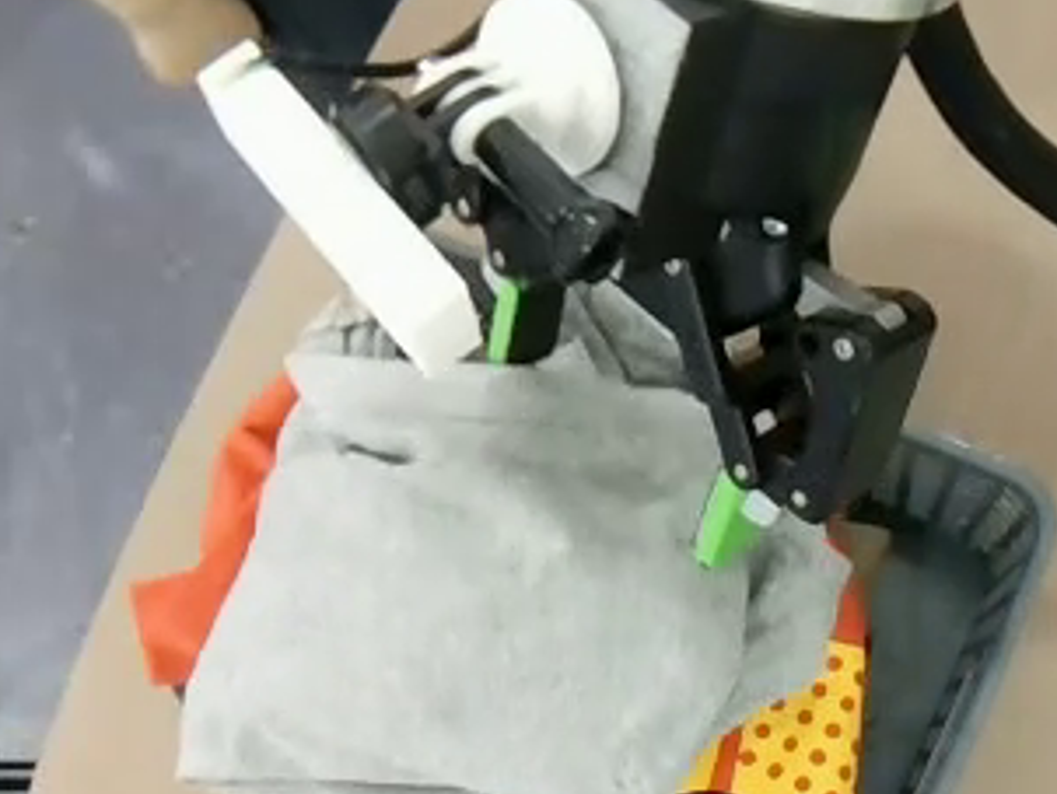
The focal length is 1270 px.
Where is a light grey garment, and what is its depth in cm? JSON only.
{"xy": [474, 620], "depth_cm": 38.2}
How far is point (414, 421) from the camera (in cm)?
38.6
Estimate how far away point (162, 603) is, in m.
0.450
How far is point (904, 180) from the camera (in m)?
0.620
